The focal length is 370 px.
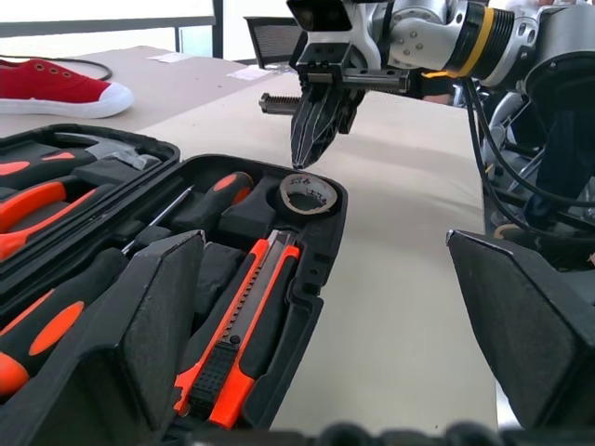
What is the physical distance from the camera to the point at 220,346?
0.545 feet

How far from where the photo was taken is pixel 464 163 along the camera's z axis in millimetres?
444

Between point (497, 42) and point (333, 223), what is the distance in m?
0.20

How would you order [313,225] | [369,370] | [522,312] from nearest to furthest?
1. [522,312]
2. [369,370]
3. [313,225]

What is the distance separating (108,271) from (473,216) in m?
0.30

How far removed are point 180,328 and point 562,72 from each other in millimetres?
331

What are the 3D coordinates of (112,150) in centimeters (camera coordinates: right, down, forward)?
(-15.9, -6.3, 31.8)

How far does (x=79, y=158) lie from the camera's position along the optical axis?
0.29 metres

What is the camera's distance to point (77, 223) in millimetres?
218

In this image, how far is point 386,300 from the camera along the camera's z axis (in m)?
0.23

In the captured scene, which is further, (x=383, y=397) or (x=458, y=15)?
(x=458, y=15)

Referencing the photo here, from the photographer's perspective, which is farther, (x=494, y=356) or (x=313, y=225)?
(x=313, y=225)

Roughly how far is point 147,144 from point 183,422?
0.848 feet

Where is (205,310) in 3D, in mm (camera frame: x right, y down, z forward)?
(-46, 44, 187)

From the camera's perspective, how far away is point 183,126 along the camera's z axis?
45.8cm

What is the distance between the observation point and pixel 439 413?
0.17 m

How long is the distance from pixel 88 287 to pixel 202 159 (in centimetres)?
16.0

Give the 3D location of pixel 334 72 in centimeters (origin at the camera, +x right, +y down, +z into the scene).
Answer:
(2.6, -10.5, 25.7)

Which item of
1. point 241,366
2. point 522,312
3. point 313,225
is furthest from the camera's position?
point 313,225

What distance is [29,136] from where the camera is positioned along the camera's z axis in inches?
12.52

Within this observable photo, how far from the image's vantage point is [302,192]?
11.66 inches

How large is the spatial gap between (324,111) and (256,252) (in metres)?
0.12

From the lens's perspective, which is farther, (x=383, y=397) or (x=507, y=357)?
(x=383, y=397)
